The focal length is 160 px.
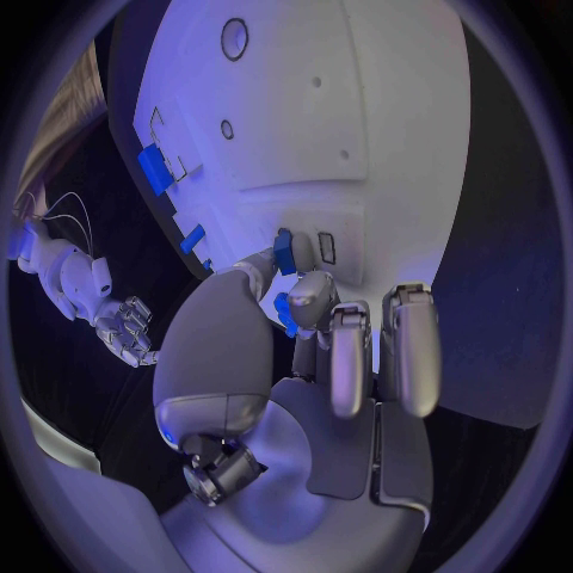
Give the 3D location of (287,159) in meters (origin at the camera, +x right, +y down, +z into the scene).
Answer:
(-0.002, -0.061, 0.087)

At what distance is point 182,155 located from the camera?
11.8 centimetres

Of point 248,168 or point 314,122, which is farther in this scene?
point 248,168

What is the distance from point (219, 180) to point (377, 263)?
0.506 ft

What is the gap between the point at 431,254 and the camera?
7.6 centimetres

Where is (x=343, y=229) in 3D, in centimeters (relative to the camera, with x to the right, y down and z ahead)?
(3.5, -3.0, 10.0)

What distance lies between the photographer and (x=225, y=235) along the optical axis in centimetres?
20.3

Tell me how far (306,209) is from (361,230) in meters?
0.039

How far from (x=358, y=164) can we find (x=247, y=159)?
7.5 cm

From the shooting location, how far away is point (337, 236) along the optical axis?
0.349 ft

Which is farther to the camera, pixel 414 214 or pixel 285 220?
pixel 285 220

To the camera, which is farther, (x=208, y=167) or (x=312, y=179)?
(x=208, y=167)

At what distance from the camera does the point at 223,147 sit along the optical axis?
102mm

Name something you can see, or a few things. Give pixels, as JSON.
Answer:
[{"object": "board", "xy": [358, 106]}]

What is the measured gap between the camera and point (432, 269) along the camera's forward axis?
0.264 ft

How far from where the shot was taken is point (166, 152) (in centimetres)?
13.1

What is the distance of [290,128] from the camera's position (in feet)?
0.239

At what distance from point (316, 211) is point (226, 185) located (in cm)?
9.6
